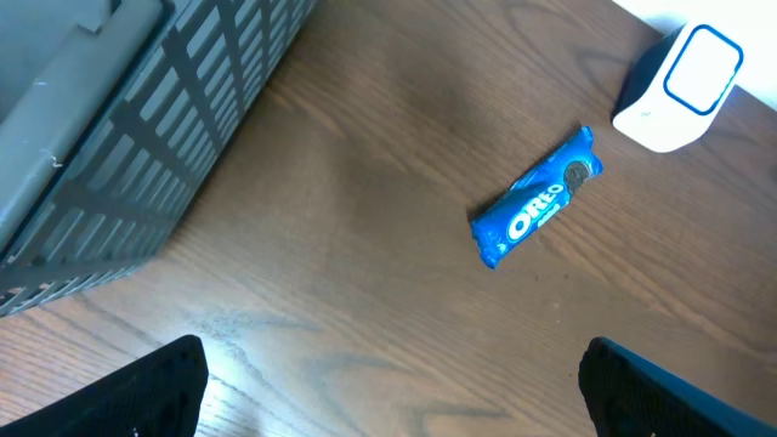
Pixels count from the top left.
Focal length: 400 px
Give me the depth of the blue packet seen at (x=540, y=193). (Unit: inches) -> 16.3
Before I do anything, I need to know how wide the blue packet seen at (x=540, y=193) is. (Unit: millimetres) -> 54
